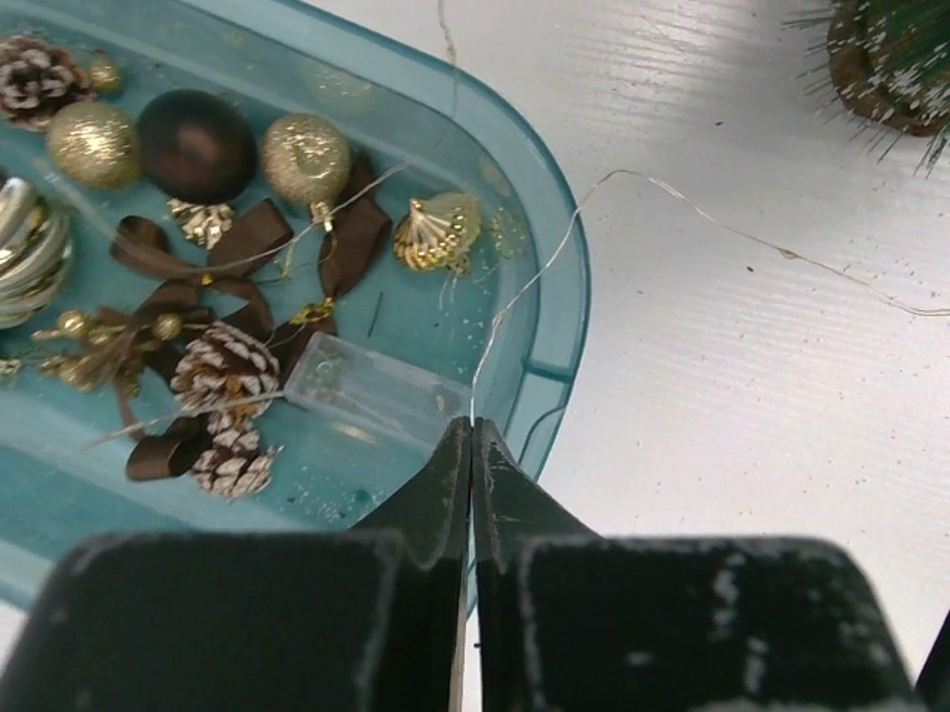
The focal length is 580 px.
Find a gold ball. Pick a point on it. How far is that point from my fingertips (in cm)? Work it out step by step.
Where the fingertips would meet: at (472, 429), depth ~ 14.9 cm
Gold ball: at (91, 134), depth ~ 24.9 cm
Ahead = object depth - fingertip depth = 24.9 - 14.9 = 10.0 cm
Right of the fingertips ~ -16.7 cm
Down from the fingertips ~ -11.6 cm
Distance = sqrt(ahead**2 + right**2 + down**2) = sqrt(10.0**2 + (-16.7)**2 + (-11.6)**2) = 22.7 cm
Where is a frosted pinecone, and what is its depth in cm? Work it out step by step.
Location: (40, 80)
Edges: (47, 45), (47, 123)
Size in the image = 123 - 45 = 78 px
True size ~ 3.3 cm
Distance from the camera = focal length * true size / size in the image = 580 * 3.3 / 78 = 24.5 cm
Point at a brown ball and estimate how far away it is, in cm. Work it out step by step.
Location: (199, 147)
Edges: (196, 91), (196, 203)
Size in the image = 203 - 91 = 112 px
True size ~ 4.5 cm
Distance from the camera = focal length * true size / size in the image = 580 * 4.5 / 112 = 23.3 cm
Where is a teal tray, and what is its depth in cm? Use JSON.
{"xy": [189, 51], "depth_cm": 26.8}
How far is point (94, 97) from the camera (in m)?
0.265
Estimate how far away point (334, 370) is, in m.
0.265
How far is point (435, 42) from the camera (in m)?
0.251
